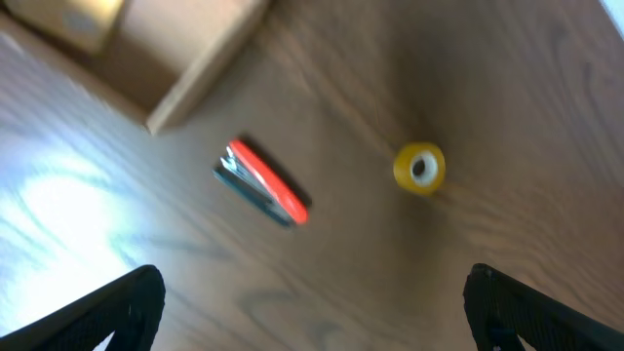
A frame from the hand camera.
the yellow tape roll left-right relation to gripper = Right.
